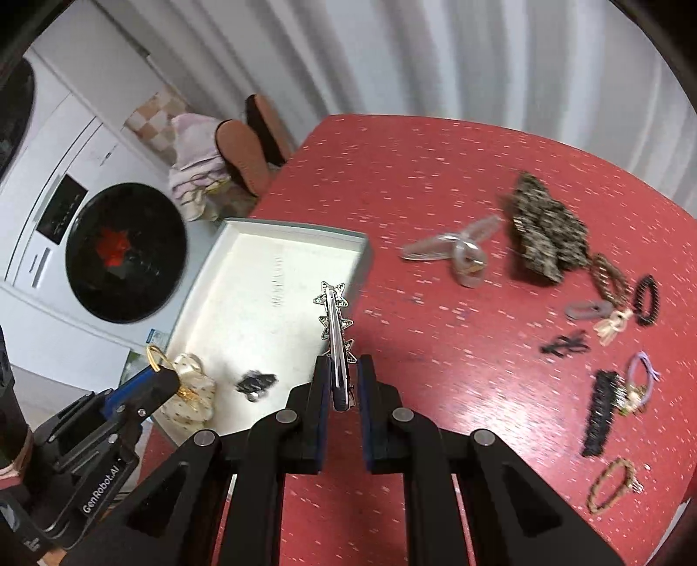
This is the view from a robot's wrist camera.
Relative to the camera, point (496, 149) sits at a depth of 27cm.
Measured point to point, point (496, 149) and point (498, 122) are 26cm apart.
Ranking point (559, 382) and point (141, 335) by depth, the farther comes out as point (141, 335).
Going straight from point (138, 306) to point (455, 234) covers 101cm.
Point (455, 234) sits 22cm from the camera.
